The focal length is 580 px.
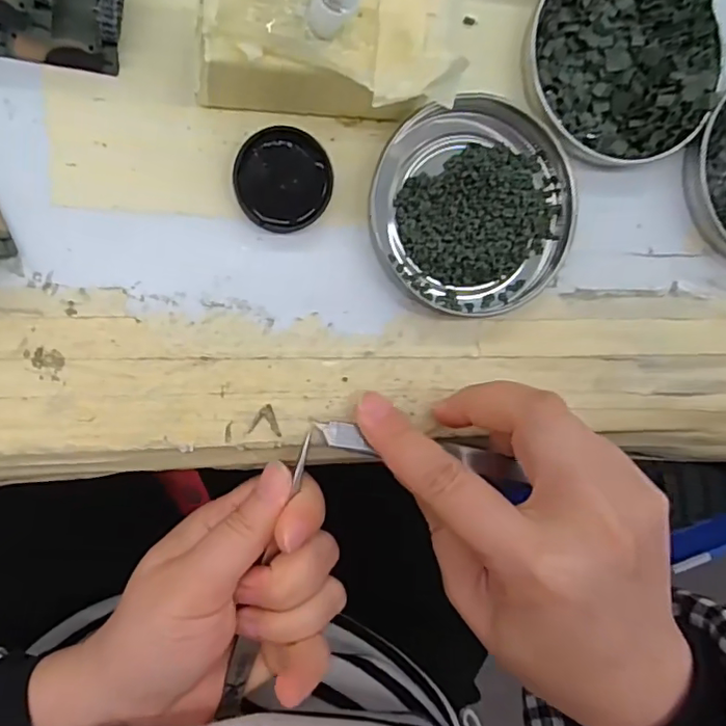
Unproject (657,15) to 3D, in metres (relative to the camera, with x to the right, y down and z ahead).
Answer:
(0.109, -0.131, 0.257)

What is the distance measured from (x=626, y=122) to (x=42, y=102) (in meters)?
0.221

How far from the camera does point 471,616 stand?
0.217 metres

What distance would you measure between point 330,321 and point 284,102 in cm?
7.8

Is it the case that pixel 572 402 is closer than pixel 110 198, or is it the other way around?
pixel 110 198

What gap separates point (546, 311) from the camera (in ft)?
0.820

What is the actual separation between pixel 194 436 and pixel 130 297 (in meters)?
0.056

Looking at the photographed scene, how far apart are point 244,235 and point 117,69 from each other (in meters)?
0.072

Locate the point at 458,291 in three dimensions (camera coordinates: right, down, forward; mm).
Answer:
(35, -27, 240)

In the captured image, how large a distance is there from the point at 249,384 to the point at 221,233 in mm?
57

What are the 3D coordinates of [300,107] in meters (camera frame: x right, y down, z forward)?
(-0.024, -0.090, 0.214)

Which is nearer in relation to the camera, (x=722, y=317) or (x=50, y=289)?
(x=50, y=289)

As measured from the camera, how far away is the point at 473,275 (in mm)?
236

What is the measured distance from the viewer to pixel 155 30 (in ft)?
0.692

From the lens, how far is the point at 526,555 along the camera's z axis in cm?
18.5

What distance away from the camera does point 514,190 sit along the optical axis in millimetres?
238

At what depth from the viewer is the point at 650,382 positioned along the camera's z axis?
26.1 centimetres

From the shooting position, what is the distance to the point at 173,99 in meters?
0.212

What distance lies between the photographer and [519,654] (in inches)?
8.05

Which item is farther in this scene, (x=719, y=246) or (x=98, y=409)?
(x=719, y=246)

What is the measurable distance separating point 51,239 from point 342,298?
10.8cm
